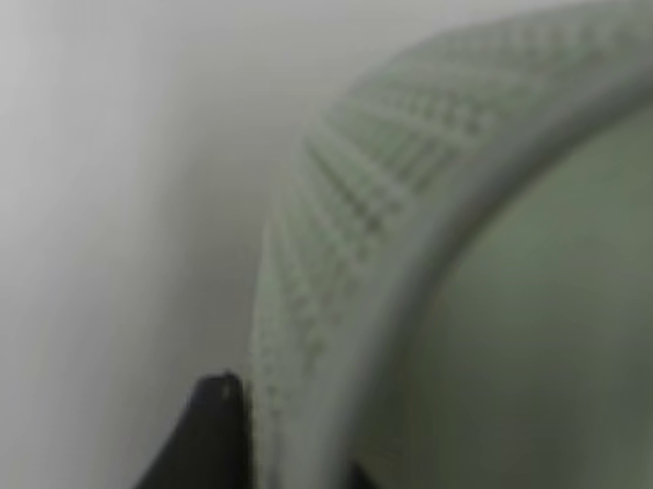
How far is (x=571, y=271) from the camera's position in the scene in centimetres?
17.2

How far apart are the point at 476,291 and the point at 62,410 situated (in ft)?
0.33

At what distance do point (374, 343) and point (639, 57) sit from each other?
75 millimetres

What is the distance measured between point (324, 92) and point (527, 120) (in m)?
0.05

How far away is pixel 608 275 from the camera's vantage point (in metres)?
0.17

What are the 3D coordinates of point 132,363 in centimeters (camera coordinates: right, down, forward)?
(-4.5, 2.8, 20.0)

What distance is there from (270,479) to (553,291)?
0.09 meters

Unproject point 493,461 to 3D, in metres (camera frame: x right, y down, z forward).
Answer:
(0.032, 0.042, 0.174)

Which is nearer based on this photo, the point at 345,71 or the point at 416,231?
the point at 416,231

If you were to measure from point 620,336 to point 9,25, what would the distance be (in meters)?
0.14

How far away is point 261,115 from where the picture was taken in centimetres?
19.1

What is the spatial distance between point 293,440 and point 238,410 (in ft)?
0.04

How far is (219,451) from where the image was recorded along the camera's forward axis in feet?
0.31

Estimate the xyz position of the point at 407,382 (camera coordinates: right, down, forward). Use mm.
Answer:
(15, 26, 169)

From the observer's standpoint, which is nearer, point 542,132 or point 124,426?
point 542,132

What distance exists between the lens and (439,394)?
6.70 inches

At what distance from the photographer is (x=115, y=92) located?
0.18 m

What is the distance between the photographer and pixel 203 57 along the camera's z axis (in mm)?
185

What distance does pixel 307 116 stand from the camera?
7.62 inches

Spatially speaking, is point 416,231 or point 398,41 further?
point 398,41

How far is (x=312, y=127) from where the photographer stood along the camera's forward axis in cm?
19.4
